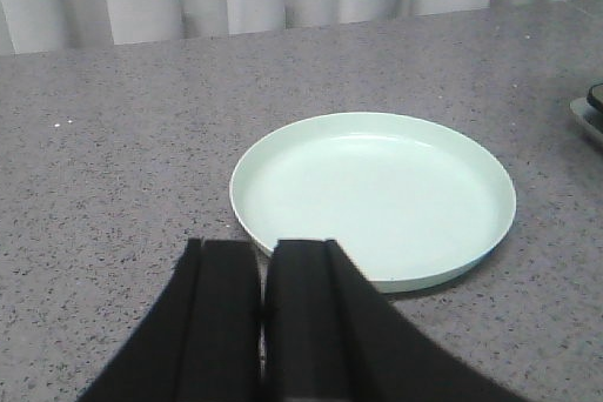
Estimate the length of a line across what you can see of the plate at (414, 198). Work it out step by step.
True size ≈ 18.3 cm
Edge pixels: (243, 154), (502, 237)
Size in the image = √((502 − 243)² + (237 − 154)²) = 272 px
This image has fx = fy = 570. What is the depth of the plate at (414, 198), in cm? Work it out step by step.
Distance from the camera = focal length × true size / size in the image = 570 × 18.3 / 272 = 38.3 cm
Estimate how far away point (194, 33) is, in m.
0.724
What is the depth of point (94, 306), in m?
0.335
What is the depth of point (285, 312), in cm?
9.2
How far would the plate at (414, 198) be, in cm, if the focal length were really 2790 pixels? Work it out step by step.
Distance from the camera = focal length × true size / size in the image = 2790 × 18.3 / 272 = 187.7 cm
